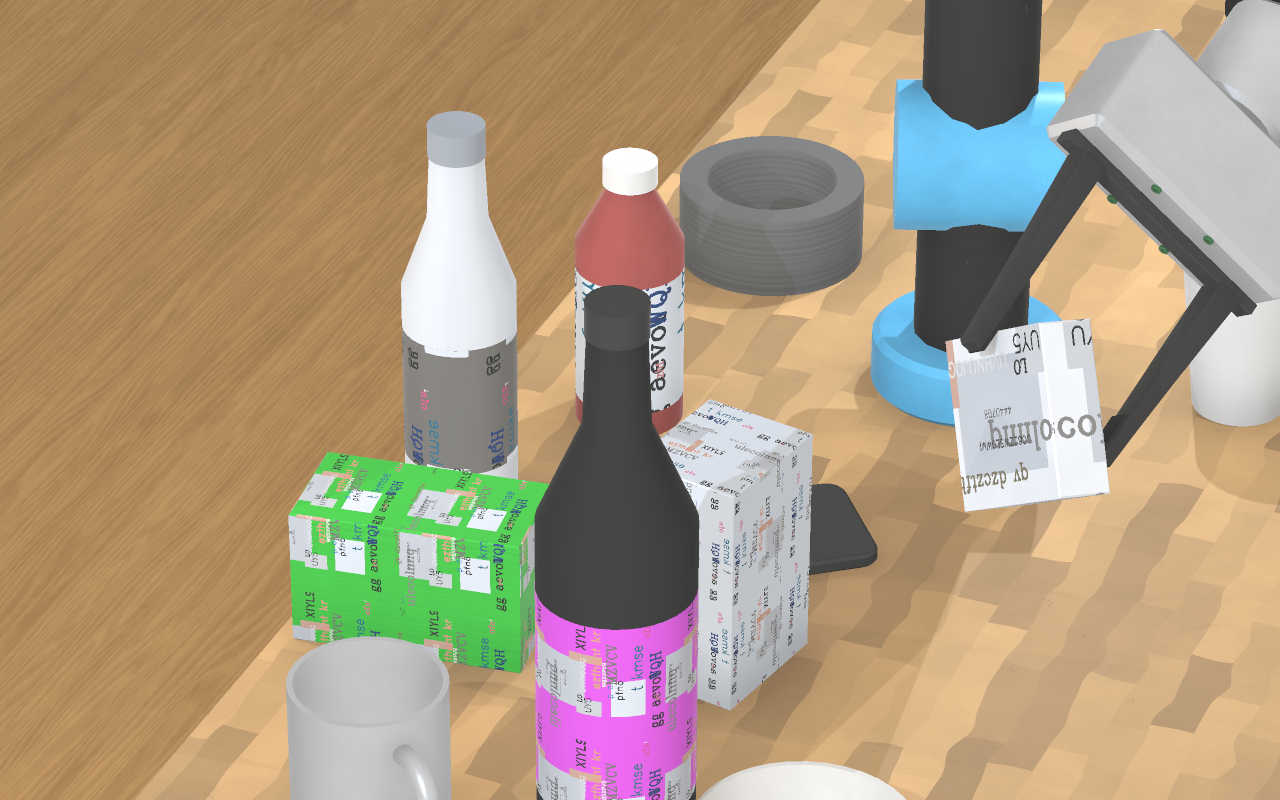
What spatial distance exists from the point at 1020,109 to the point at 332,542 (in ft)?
1.484

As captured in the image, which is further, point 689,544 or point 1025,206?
point 1025,206

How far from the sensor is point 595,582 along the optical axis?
2.211 meters

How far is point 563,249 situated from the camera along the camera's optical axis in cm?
444.7

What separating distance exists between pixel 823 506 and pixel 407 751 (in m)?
0.398

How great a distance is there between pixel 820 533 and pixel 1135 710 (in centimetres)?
21.6

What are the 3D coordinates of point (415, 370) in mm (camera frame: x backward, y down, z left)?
(-2528, -15, 117)

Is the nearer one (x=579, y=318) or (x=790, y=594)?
(x=790, y=594)

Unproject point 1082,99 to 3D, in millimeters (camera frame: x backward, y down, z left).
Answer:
(-2138, -132, -194)

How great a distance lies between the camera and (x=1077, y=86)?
215.4 cm

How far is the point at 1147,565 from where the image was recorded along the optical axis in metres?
2.550

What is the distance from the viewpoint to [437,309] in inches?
98.43

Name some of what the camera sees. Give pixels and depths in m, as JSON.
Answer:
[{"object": "bottle", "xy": [459, 316], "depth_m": 2.500}]

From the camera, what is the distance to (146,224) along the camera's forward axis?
4.484m

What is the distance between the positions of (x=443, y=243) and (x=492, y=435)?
11.3cm

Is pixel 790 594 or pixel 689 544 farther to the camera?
pixel 790 594

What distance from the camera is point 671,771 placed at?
227.5cm

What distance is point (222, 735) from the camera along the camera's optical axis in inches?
94.95
